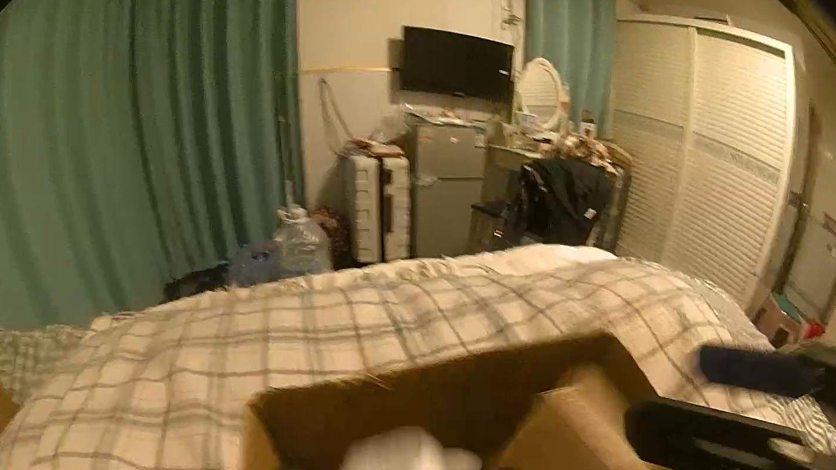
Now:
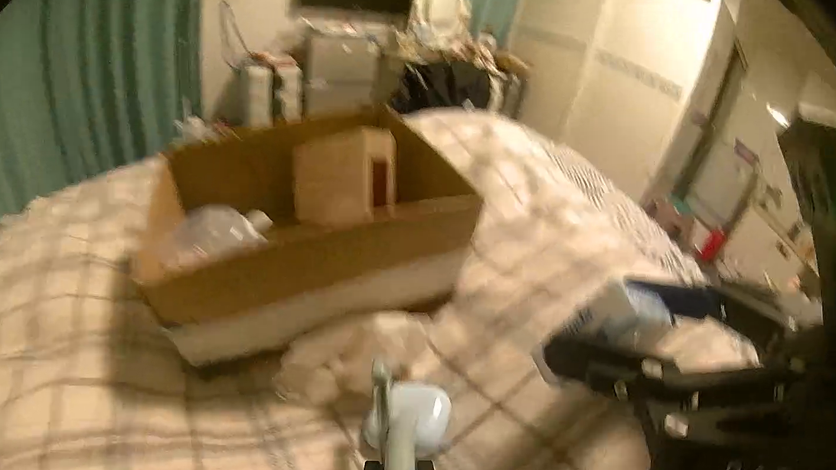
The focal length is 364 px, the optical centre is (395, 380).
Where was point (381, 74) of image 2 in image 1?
[489, 168]
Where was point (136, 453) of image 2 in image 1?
out of view
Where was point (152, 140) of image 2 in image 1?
[253, 224]
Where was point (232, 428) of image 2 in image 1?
out of view
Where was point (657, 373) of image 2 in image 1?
moved
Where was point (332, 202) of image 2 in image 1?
out of view
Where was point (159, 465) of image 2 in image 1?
out of view
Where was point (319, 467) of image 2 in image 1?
out of view
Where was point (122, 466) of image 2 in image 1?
out of view
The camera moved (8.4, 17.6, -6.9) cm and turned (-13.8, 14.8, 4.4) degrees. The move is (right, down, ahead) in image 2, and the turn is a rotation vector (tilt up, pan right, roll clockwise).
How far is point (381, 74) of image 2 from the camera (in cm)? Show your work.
Same point in image 1: (489, 168)
Lens distortion: too large to triangulate
Depth by eye: about 155.3 cm
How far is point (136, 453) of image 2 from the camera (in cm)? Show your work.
Same point in image 1: out of view, so can't triangulate
Depth by eye: about 15.4 cm
